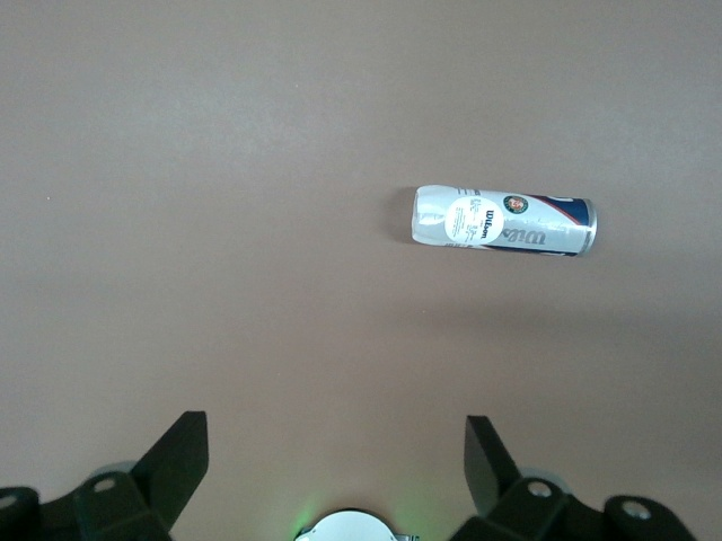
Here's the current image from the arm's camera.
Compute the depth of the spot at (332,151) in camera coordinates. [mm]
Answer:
584 millimetres or so.
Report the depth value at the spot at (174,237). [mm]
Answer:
Somewhere near 617 millimetres.
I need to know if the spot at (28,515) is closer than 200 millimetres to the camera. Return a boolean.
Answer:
true
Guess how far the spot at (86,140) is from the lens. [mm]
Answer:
I'd say 593 millimetres.
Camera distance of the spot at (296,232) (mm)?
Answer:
Around 609 millimetres.
